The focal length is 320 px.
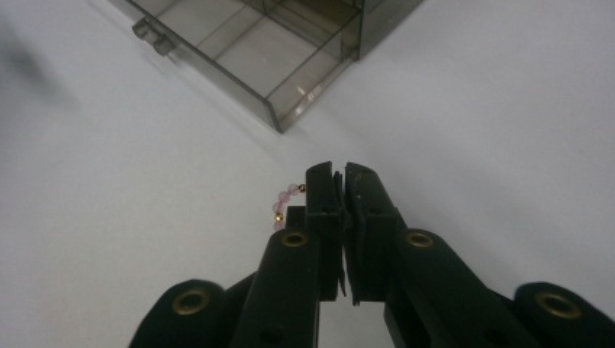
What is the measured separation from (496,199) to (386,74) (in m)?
0.099

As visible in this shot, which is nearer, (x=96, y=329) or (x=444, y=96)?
(x=96, y=329)

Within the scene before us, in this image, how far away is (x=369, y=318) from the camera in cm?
14.6

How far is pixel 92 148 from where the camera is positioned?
0.198 meters

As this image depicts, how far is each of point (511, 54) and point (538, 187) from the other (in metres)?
0.092

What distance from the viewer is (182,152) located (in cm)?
19.1

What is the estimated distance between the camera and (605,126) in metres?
0.175

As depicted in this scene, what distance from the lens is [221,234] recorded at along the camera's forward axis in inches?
6.64

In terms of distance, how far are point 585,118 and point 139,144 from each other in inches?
10.39

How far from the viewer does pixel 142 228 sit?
0.569 ft

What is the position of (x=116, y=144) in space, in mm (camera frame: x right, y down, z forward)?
(-120, -19, 198)

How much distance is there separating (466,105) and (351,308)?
0.442 ft

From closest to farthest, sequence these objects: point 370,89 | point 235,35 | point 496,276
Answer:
point 496,276 → point 370,89 → point 235,35

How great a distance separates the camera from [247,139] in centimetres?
19.1

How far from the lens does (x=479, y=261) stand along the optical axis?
0.152 meters

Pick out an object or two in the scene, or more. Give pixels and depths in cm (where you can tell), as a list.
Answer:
- pink beaded bracelet (282, 203)
- white table (509, 109): 18.4 cm

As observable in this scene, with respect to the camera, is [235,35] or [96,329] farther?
[235,35]

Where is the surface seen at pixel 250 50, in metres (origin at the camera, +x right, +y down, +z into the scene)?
(-0.039, -0.087, 0.219)
